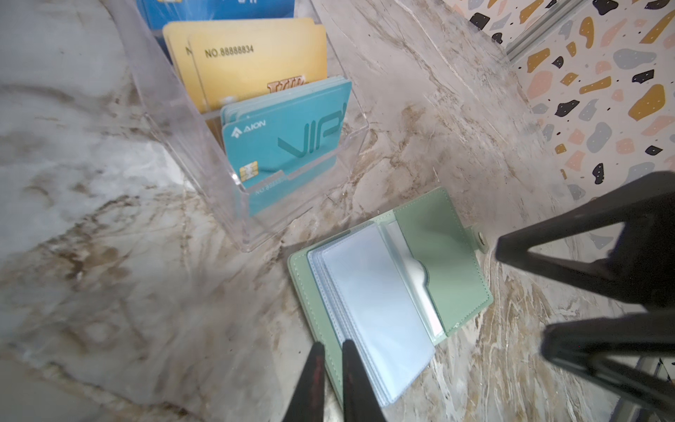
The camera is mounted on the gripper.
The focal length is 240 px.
Input: The spot at pixel (339, 366) further away than the spot at pixel (450, 289)?
Output: No
Input: Can you measure the spot at pixel (339, 366) to the teal VIP card at (292, 146)? A rough figure will do.
Output: 12 centimeters
Input: From this vantage point, how far off is the teal VIP card at (292, 146)? A rough figure will do.
Output: 14 centimeters
Input: Is the spot at pixel (292, 292) located more distant from the camera compared to the spot at pixel (180, 348)?
Output: Yes
